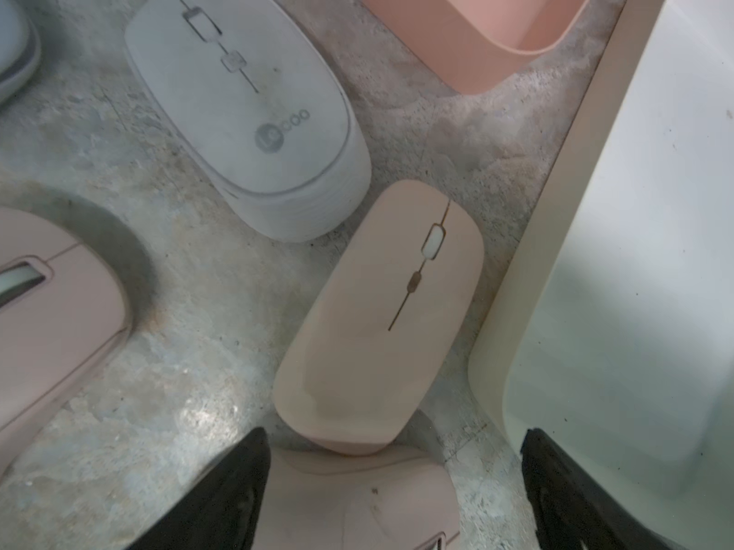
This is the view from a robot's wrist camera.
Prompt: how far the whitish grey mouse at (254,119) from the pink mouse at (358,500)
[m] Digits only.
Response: 0.128

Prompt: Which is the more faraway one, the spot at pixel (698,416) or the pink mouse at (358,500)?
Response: spot at pixel (698,416)

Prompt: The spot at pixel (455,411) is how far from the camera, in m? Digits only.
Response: 0.148

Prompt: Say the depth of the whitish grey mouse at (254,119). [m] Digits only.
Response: 0.104

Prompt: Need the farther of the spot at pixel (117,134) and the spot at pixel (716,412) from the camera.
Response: spot at pixel (716,412)

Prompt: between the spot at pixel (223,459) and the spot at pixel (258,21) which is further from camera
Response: spot at pixel (258,21)

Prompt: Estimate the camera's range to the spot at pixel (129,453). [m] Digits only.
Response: 0.124

